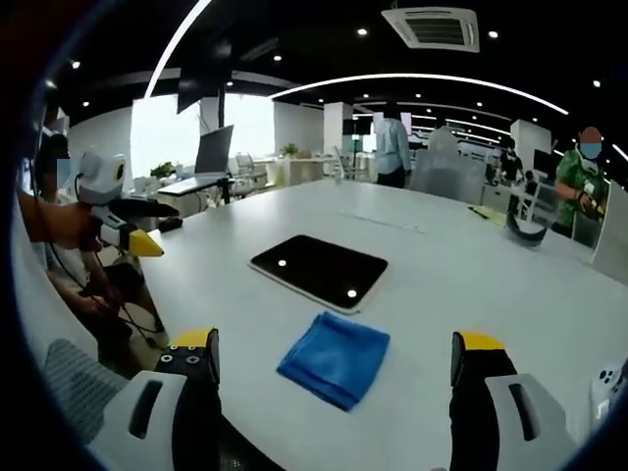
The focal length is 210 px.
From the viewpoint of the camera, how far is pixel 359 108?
6.035m

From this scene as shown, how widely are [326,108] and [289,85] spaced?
1821mm

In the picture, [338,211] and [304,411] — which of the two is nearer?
[304,411]

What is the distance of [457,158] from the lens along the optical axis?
0.973m

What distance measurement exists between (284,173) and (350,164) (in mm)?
1421

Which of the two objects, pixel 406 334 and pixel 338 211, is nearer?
pixel 406 334

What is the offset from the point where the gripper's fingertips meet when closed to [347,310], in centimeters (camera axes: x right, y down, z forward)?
(1.8, 4.2, 14.8)

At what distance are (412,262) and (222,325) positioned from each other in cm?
36.5

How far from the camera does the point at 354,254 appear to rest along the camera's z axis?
0.419m

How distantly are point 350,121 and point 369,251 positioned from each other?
4072 mm

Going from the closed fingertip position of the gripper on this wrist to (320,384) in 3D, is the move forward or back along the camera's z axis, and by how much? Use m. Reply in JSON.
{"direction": "forward", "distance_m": 0.042}

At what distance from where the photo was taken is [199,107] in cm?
319.4

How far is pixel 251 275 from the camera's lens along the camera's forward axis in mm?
360

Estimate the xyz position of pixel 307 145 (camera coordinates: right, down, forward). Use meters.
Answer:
(-0.597, -2.960, 5.986)

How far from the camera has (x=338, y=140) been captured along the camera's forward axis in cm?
599.1

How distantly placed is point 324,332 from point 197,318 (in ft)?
0.624

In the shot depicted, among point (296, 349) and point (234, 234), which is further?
point (234, 234)

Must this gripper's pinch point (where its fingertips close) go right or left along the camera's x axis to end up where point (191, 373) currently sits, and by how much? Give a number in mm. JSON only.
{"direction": "left", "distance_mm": 67}

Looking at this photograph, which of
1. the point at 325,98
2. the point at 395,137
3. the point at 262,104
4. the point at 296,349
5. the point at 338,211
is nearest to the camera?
the point at 296,349

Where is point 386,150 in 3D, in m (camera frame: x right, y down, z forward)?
(0.692, -1.047, 2.188)

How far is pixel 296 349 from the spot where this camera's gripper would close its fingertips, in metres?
0.112

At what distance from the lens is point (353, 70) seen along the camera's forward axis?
3.484 metres

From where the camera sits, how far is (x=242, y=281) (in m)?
0.342

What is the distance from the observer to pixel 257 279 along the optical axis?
0.348 m

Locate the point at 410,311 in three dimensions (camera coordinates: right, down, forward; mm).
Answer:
(123, 105, 274)

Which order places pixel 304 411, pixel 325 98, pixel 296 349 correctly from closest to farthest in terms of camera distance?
1. pixel 304 411
2. pixel 296 349
3. pixel 325 98

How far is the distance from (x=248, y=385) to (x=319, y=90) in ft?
21.267
